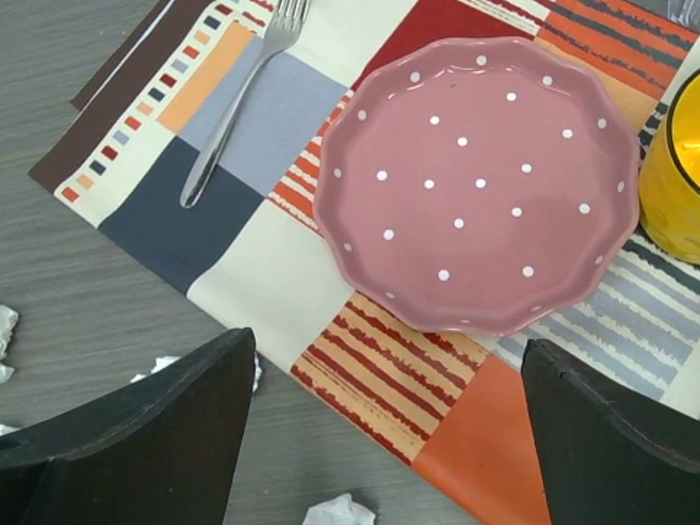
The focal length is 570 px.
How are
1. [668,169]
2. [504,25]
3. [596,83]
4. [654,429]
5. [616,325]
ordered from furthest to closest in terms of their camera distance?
[504,25], [596,83], [616,325], [668,169], [654,429]

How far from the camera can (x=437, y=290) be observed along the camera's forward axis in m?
0.339

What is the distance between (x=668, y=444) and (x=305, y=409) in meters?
0.293

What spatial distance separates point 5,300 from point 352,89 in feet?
0.954

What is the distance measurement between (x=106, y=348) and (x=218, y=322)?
0.081m

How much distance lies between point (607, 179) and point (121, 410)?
1.022 feet

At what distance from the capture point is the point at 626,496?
8.0 cm

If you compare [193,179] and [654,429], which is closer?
[654,429]

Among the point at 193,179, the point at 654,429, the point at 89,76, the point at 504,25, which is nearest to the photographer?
the point at 654,429

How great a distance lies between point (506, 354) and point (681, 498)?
0.268 metres

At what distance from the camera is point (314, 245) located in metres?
0.378

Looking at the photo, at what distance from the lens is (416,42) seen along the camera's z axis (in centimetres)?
40.1

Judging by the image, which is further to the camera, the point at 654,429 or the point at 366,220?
the point at 366,220

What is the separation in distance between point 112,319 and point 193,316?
2.37 inches

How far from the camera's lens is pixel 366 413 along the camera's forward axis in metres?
0.329

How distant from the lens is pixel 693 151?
1.053 feet

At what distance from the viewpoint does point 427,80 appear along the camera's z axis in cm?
37.9

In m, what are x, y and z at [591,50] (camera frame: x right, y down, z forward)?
(0.158, -0.139, 0.362)

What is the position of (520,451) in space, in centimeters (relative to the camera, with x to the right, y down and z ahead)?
(9.6, 10.6, 30.8)

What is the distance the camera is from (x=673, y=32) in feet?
1.119

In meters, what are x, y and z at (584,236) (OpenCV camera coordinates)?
(0.139, -0.016, 0.326)

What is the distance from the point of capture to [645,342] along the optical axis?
0.309 meters
